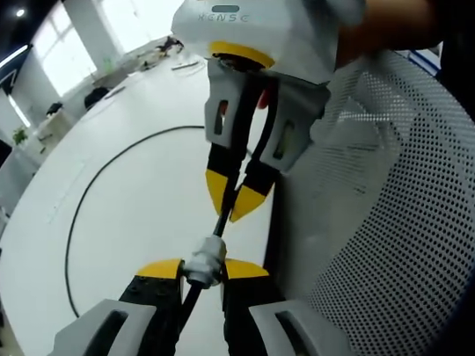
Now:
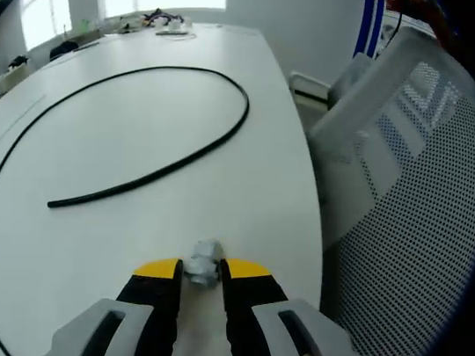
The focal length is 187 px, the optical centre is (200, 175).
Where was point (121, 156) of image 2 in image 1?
[153, 203]
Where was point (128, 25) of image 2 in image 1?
[147, 62]
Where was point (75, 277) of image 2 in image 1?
[132, 271]
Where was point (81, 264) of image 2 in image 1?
[135, 264]
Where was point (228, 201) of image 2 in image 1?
[208, 226]
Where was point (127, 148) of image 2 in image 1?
[156, 198]
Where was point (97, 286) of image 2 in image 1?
hidden
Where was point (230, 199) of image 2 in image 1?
[209, 224]
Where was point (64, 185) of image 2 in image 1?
[123, 224]
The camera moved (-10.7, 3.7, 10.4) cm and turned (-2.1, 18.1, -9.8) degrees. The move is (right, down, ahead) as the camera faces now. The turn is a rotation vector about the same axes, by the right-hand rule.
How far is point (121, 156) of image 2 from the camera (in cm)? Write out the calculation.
Same point in image 1: (153, 203)
Lens distortion: too large to triangulate
Estimated depth ≈ 18.4 cm
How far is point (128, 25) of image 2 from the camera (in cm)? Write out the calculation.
Same point in image 1: (147, 62)
Lens distortion: too large to triangulate
Estimated depth ≈ 91.8 cm
